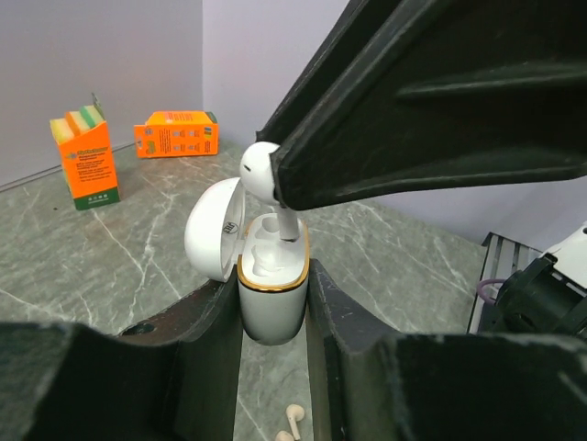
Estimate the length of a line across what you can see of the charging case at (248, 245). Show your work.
True span ≈ 5.1 cm
Edges: (205, 191), (304, 314)
Apparent span = sqrt((304 - 205)^2 + (314 - 191)^2) = 158 px
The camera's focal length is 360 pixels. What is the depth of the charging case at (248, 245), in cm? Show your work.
Depth = focal length * true span / apparent span = 360 * 5.1 / 158 = 11.6 cm
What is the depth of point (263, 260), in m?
0.11
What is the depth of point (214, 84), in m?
0.85
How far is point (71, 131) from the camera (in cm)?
51.3
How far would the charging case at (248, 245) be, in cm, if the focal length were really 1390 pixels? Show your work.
Depth = focal length * true span / apparent span = 1390 * 5.1 / 158 = 44.9 cm
